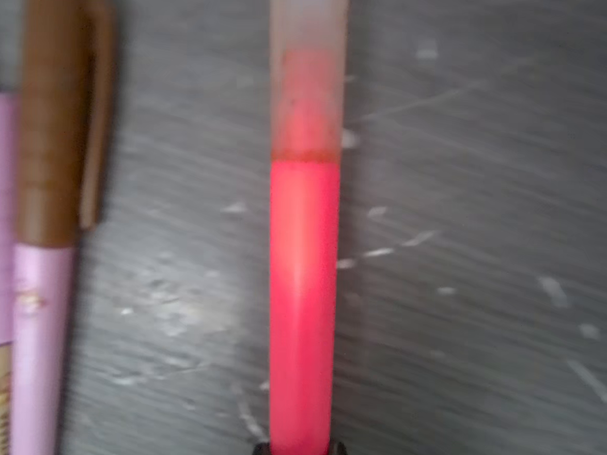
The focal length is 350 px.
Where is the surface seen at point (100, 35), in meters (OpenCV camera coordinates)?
(-0.045, -0.039, 0.080)

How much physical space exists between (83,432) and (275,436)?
0.07 m

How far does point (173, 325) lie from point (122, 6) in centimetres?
7.4

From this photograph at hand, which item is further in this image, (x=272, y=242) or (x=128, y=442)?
(x=128, y=442)

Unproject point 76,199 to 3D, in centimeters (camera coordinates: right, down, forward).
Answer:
(-5.6, -0.6, 8.5)

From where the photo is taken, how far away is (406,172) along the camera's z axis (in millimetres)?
85

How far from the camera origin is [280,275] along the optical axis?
0.07 meters

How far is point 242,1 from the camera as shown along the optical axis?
3.28 inches

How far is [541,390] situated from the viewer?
8.8 cm

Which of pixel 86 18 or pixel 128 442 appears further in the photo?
pixel 128 442

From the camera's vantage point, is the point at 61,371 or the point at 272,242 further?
the point at 61,371

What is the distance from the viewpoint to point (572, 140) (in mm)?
81

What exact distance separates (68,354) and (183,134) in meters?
0.07

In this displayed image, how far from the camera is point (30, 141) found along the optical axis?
7.9cm

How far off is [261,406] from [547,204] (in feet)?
0.29

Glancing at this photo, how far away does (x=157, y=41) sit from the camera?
0.281ft

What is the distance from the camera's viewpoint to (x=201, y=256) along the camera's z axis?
0.09 meters

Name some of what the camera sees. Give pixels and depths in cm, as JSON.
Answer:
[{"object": "red marker", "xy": [302, 298], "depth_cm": 7.1}]
